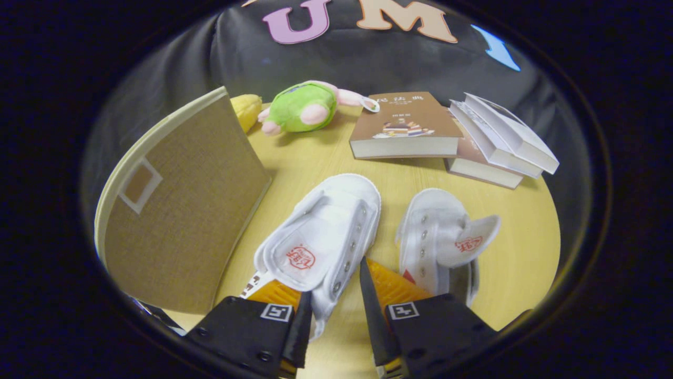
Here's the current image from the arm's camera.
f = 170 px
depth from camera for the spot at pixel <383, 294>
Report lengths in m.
Around 0.083 meters.
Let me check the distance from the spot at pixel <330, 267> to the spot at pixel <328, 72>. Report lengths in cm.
Around 74.0 centimeters.
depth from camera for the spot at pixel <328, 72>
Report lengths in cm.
Around 51.4 centimeters.
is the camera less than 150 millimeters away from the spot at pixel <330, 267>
Yes.
